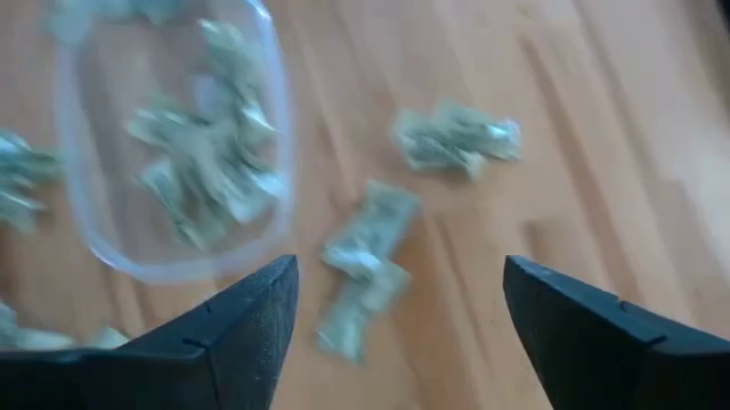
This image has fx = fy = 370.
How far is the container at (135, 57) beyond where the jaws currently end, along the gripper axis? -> 13.7 cm
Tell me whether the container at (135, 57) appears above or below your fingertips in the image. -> above
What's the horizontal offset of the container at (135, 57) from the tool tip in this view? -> 14.9 cm to the left
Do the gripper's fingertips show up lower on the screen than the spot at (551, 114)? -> yes
